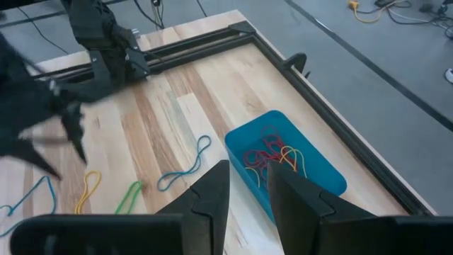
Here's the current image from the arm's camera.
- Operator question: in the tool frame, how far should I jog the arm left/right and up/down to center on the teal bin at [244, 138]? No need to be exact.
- right: 0.02 m, then down: 0.12 m
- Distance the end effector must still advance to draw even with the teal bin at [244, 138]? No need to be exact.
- ~0.31 m
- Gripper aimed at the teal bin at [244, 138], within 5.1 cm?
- no
